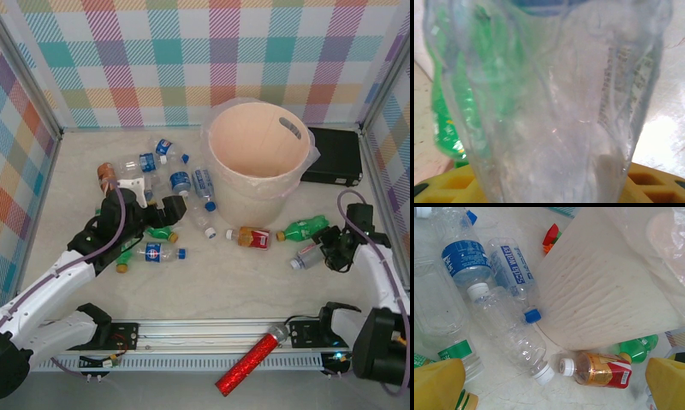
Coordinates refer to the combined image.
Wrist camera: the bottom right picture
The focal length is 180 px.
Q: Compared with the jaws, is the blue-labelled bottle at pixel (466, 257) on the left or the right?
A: left
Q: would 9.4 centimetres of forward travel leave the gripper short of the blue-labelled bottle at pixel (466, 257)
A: yes
